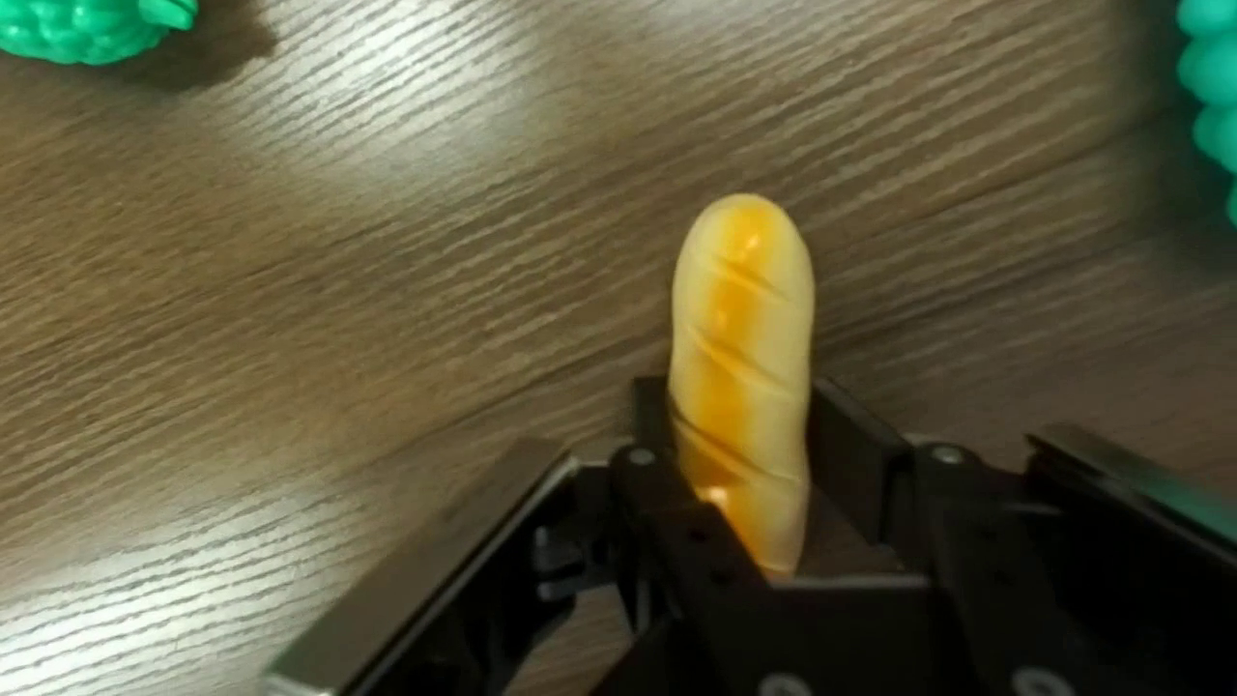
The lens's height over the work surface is 7 inches.
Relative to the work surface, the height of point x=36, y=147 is 0 inches.
